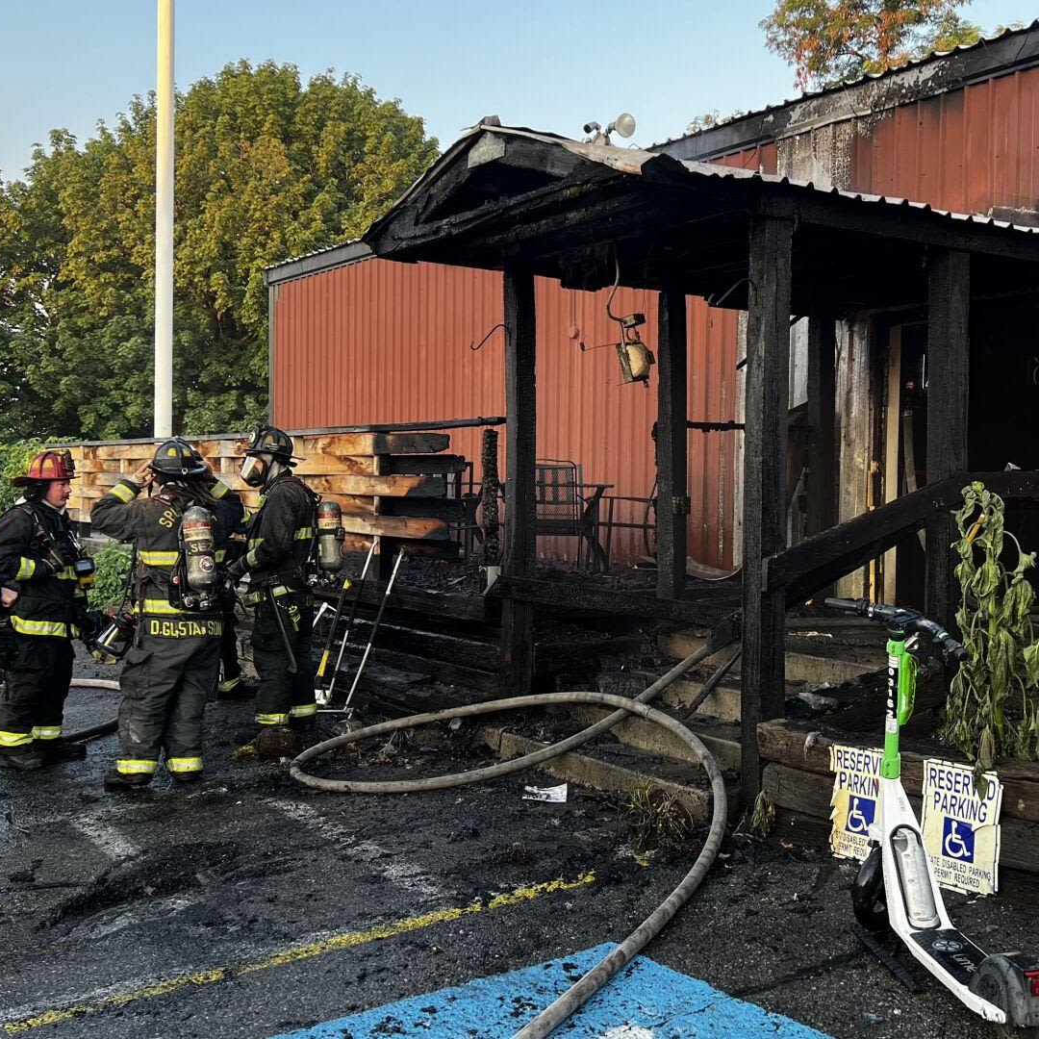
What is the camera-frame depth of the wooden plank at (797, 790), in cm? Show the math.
Edge pixels: (762, 783), (831, 798)
Actual span parallel to the image plane ≈ 32.6 cm
Apparent span = √((831 − 762)² + (798 − 783)²) = 71 px
Focal length ≈ 1120 px
Distance = focal length × actual span ÷ apparent span = 1120 × 32.6 ÷ 71 = 514.3 cm
